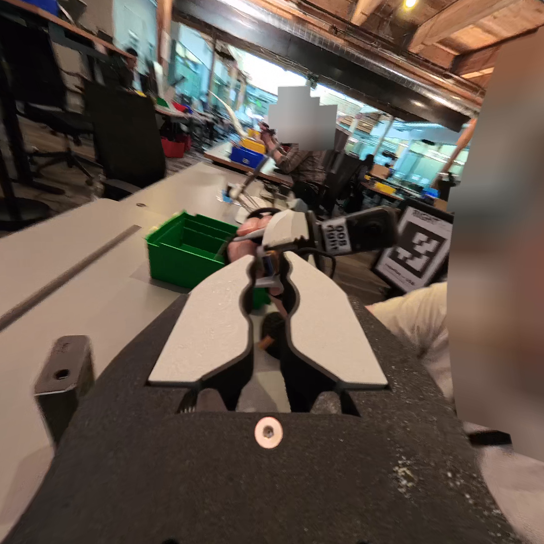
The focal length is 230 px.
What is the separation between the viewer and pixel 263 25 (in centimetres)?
478.5

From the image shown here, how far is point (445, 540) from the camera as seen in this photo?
3.7 cm

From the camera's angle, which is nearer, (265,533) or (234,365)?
(265,533)

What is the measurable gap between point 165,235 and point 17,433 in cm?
40.3

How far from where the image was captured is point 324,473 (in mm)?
44

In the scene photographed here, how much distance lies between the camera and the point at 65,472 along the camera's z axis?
0.05 meters

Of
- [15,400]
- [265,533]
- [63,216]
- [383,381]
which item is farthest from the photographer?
[63,216]

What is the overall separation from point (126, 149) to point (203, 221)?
0.99 meters

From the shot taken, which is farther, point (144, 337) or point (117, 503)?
point (144, 337)

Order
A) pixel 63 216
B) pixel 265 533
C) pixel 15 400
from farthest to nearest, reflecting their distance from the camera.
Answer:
pixel 63 216
pixel 15 400
pixel 265 533

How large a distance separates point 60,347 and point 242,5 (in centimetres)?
653.5

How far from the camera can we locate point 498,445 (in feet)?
0.95

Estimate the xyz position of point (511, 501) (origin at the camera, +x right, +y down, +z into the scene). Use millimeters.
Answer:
(266, 255, 255)

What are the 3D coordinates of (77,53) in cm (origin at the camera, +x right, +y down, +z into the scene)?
(-359.4, -404.0, 424.4)

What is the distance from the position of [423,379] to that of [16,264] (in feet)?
2.13

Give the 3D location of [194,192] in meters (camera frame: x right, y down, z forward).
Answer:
(-0.396, -0.407, 1.175)

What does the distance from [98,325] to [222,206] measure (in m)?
0.86

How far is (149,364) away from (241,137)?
2461 millimetres

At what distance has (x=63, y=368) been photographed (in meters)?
0.17

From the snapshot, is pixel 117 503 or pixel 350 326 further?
pixel 350 326

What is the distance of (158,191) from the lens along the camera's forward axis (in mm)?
1036

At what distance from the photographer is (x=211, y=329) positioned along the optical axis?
79mm

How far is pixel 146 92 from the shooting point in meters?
3.04
